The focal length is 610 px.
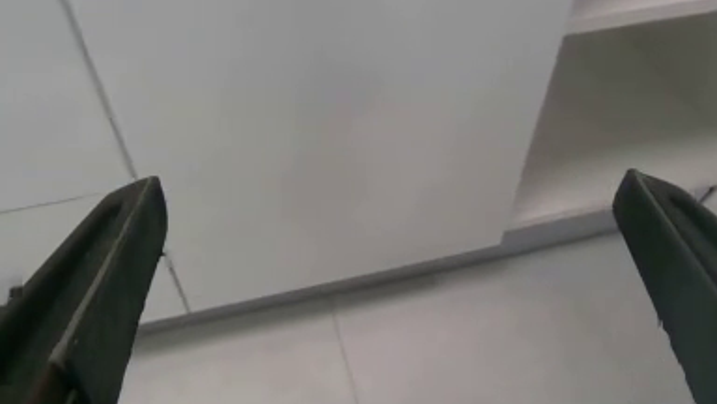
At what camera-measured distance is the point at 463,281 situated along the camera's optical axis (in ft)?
2.786

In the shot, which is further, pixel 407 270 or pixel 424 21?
pixel 407 270

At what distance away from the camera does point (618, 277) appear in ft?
2.815

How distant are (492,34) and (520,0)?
3.3 cm

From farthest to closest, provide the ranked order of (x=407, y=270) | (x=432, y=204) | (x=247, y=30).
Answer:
(x=407, y=270), (x=432, y=204), (x=247, y=30)

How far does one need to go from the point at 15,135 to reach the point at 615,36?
0.897 meters

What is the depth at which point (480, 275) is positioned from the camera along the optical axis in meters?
0.855

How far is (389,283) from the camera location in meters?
0.846

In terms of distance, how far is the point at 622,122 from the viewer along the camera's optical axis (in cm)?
87.8

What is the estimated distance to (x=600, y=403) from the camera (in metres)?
0.736

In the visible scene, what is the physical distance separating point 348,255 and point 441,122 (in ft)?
0.657

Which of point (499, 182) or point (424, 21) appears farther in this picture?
point (499, 182)

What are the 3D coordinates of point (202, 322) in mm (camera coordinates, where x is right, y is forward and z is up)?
(-206, 799, -159)

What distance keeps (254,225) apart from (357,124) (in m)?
0.152

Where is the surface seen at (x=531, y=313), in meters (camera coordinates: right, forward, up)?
(0.231, 0.818, -0.149)

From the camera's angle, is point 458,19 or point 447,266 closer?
point 458,19

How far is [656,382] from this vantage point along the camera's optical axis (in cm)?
75.6

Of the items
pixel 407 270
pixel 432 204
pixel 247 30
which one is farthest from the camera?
pixel 407 270

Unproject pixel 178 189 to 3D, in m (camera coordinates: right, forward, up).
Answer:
(-0.160, 0.543, 0.010)

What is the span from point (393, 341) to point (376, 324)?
0.033 m

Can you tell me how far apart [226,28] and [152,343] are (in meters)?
0.491

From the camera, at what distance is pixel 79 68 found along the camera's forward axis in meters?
0.429

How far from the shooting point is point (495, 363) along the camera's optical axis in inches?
30.28
